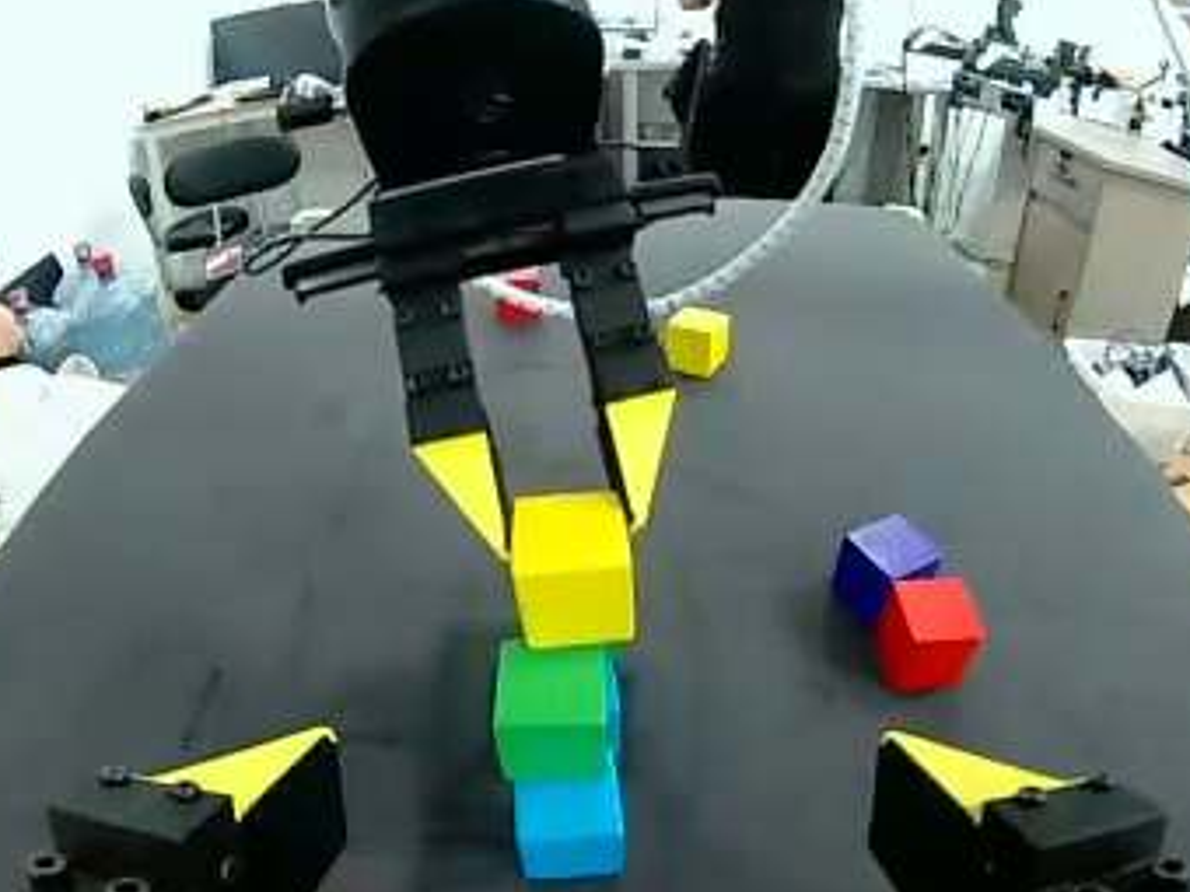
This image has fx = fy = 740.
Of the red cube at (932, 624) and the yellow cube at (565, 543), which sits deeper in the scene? The red cube
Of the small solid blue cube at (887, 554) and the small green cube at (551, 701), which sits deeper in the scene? The small solid blue cube
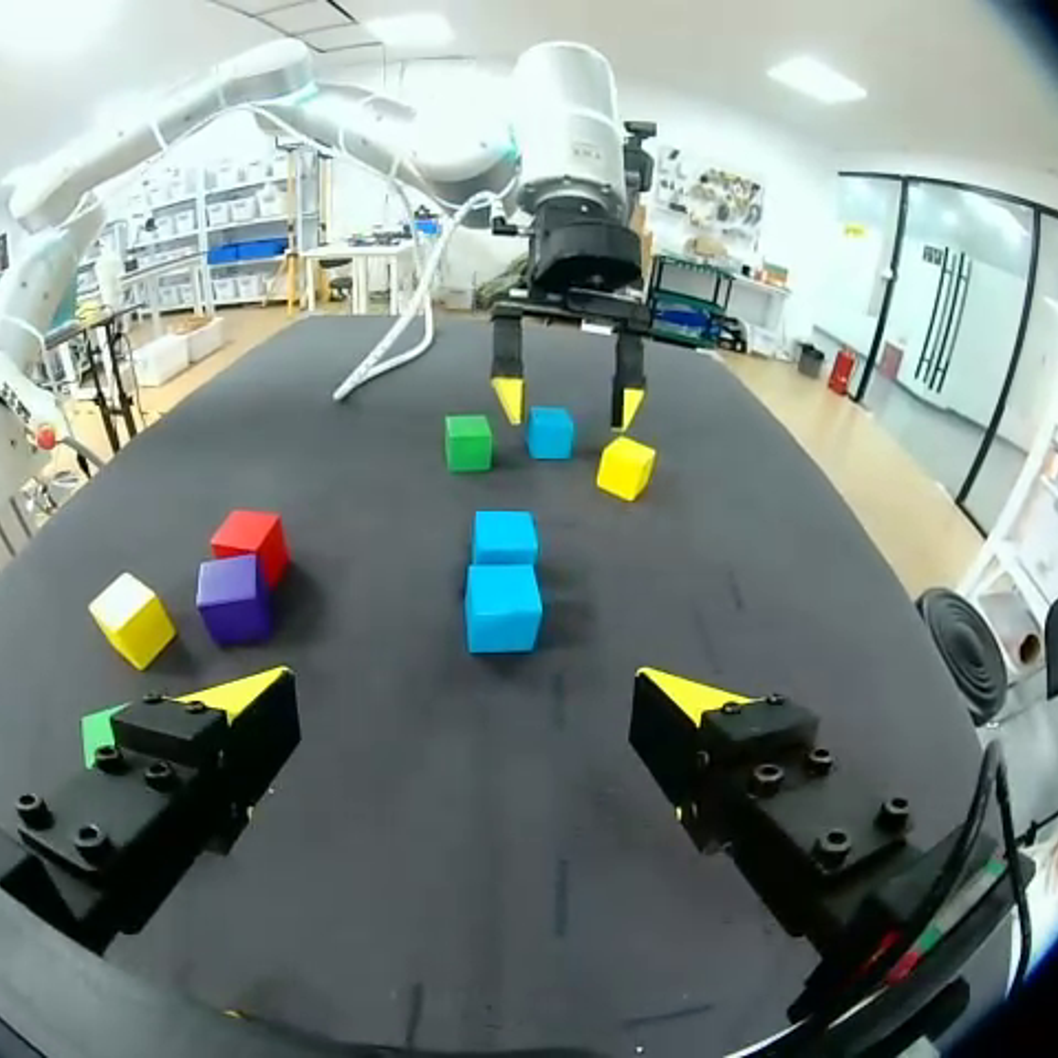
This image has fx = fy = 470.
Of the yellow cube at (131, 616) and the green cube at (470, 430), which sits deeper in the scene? The green cube
